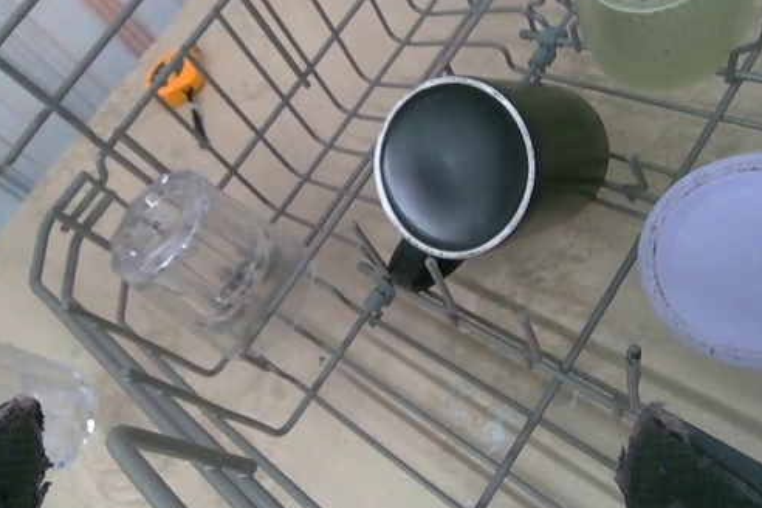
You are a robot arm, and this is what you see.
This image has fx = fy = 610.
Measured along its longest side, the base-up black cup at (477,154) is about 11.4 cm.
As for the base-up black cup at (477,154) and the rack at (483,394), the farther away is the rack.
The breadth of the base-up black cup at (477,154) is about 7.5 cm.
